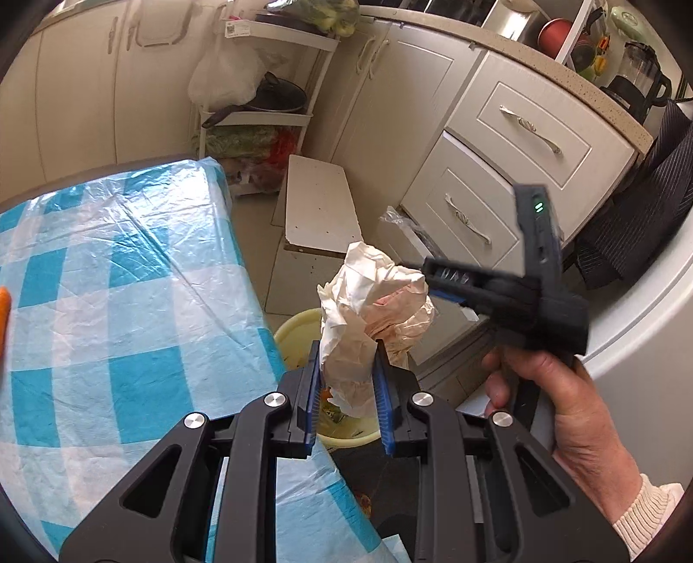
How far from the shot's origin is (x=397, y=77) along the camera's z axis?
519mm

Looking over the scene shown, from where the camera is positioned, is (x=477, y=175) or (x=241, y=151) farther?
(x=241, y=151)

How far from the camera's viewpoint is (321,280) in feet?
2.004

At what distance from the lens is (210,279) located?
18.2 centimetres

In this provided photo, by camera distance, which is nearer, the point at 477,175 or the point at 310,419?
the point at 310,419

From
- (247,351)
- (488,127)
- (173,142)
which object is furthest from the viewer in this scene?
(173,142)

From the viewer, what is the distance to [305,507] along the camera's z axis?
10.9 centimetres

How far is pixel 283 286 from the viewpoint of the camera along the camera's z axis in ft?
1.971

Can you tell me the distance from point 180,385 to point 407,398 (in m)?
0.132

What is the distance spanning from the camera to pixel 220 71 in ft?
1.548

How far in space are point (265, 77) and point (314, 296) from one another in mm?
705

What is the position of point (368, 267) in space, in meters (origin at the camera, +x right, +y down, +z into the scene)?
(0.010, -0.006, 0.115)

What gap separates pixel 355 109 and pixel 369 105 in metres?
0.064

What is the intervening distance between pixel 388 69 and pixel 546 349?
726 mm

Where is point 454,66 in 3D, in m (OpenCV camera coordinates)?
(0.233, -0.456, 0.391)

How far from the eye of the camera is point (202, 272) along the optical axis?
0.182 m

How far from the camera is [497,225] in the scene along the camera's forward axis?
0.430m
